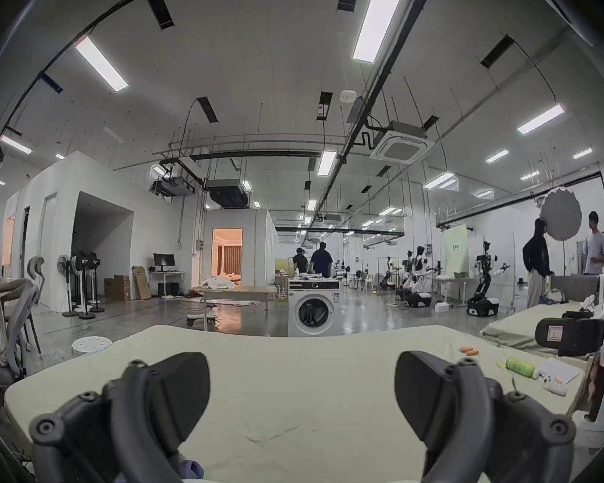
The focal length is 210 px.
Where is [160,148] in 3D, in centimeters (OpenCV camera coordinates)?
(-530.8, -361.1, 623.3)

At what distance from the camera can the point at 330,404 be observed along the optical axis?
492mm

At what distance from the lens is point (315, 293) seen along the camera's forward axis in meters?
2.287

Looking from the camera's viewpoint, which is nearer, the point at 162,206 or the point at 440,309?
the point at 440,309

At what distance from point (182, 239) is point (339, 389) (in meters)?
7.127

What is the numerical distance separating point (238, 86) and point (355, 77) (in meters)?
2.829

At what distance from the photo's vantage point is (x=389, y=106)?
4.649 metres

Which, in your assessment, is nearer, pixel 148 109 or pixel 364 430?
pixel 364 430

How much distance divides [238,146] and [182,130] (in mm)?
2063

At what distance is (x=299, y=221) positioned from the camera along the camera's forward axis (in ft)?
30.263

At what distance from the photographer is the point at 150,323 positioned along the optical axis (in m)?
2.594

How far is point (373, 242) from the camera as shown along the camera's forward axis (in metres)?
8.606

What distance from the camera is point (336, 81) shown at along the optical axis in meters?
4.097

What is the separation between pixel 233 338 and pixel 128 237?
17.447ft

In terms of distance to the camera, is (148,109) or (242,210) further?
(242,210)

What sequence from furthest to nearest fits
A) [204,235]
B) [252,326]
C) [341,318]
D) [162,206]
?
1. [204,235]
2. [162,206]
3. [341,318]
4. [252,326]

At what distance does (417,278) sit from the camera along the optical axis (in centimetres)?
487.7

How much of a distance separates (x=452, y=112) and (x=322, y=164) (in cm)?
429.7

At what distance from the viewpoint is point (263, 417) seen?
0.422m

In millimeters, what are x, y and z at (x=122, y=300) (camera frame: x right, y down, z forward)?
(-4489, 1365, 3783)

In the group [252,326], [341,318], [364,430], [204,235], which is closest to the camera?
[364,430]

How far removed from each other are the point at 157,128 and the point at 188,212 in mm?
3186

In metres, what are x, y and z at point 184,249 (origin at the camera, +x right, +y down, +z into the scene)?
(-3.953, 0.211, 6.270)
